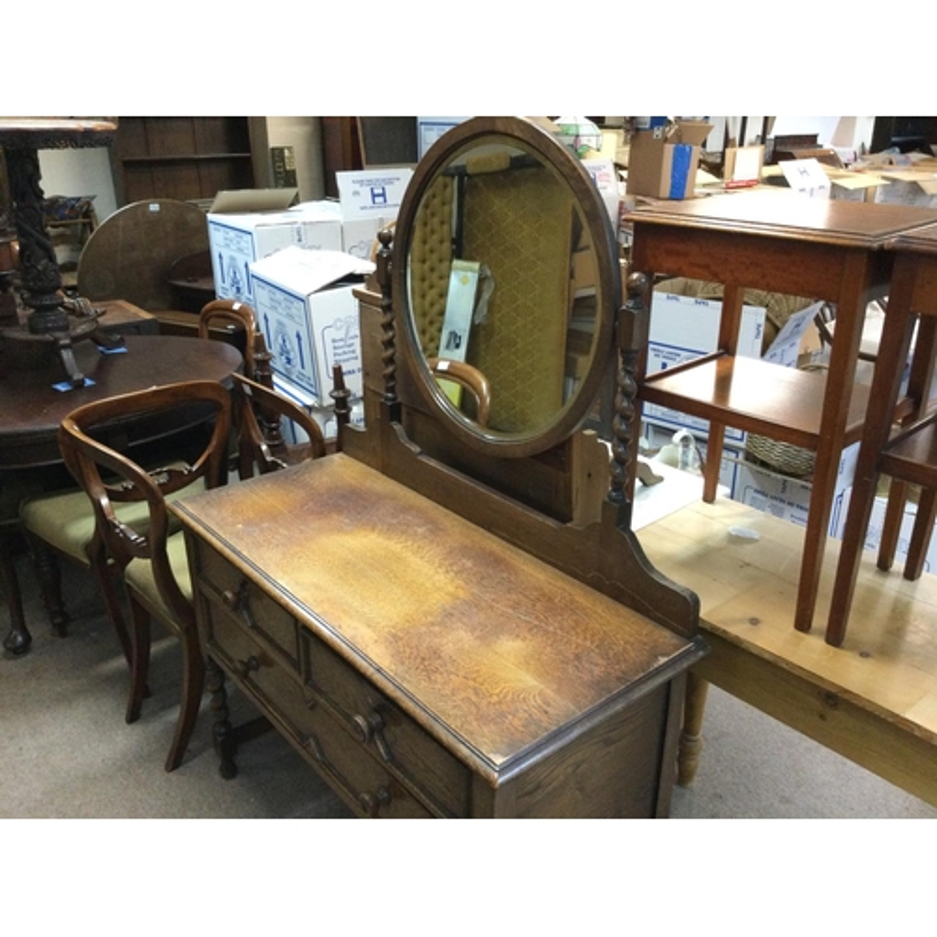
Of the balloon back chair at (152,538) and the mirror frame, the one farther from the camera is the balloon back chair.
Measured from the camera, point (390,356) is 268 cm away.
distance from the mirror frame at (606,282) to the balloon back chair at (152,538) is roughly 127 cm
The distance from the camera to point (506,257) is 240 cm.
